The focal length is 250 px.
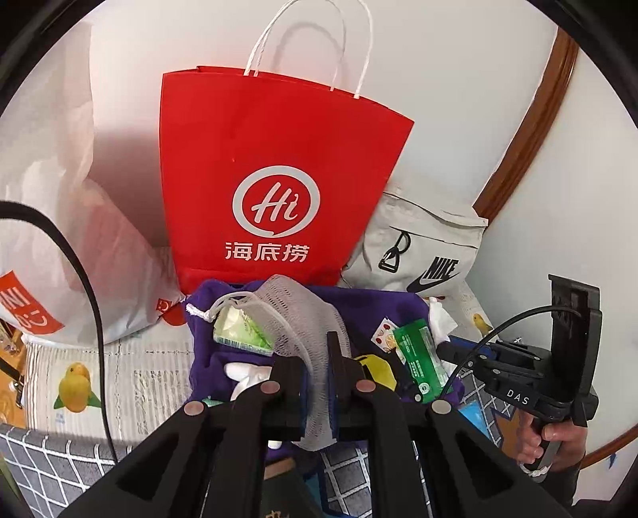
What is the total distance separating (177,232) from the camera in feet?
0.741

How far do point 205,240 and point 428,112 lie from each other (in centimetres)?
41.2

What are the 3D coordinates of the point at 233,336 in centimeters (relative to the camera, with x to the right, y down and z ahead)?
(-9.2, 6.7, 26.1)

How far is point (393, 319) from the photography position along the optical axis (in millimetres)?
383

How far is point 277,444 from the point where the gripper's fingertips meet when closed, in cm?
13.6

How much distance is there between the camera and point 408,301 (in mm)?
387

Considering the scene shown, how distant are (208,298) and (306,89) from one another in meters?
0.244

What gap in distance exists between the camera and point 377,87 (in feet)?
0.892

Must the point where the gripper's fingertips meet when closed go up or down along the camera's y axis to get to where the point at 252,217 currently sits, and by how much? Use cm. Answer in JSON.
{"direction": "up", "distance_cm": 9.3}

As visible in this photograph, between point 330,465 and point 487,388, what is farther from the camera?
point 330,465

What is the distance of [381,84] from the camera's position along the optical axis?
0.270 metres

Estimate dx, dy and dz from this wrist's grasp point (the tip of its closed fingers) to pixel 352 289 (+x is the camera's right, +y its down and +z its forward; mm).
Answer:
(57, -16, 231)

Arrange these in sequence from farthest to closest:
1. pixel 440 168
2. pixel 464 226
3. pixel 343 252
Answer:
pixel 440 168, pixel 464 226, pixel 343 252

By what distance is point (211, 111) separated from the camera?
14.4 centimetres

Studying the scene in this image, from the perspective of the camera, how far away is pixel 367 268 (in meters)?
0.367

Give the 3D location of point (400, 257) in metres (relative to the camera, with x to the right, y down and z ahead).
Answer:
(0.129, -0.029, 0.355)

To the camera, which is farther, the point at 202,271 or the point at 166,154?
the point at 202,271

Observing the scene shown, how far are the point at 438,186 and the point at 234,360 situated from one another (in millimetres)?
441

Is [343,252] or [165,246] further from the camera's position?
[165,246]

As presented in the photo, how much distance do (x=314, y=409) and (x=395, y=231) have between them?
289mm

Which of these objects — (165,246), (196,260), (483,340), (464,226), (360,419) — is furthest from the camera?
(464,226)

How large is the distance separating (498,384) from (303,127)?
256mm

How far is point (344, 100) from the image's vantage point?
0.532ft

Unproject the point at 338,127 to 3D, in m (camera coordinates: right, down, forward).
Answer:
(0.020, -0.127, 0.181)

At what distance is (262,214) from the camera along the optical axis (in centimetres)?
23.3

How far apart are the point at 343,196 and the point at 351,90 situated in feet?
0.606

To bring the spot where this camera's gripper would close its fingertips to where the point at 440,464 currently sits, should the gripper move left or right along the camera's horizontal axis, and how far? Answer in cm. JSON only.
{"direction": "right", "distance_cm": 3.5}
